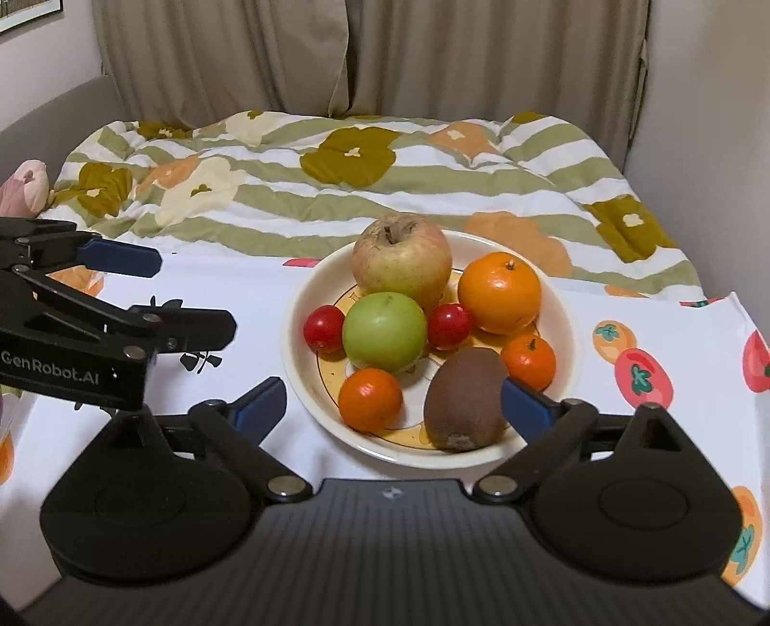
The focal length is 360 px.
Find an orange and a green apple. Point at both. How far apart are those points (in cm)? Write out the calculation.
Orange: pixel (498, 288), depth ≈ 23.1 cm
Green apple: pixel (386, 327), depth ≈ 20.6 cm
Offset across the image ≈ 7.8 cm
Depth offset = 23.1 − 20.6 = 2.5 cm
Total distance = √(offset across the image² + depth offset²) = √(7.8² + 2.5²) = 8.2 cm
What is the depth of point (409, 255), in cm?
23.1
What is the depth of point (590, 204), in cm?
76.6
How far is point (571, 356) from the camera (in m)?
0.208
